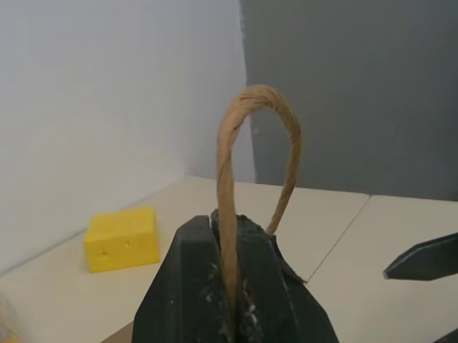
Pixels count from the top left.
- How wide is the yellow block at pixel <120, 239>, so I know how far to open the claw, in centimetres? Just the number.
= 9.9
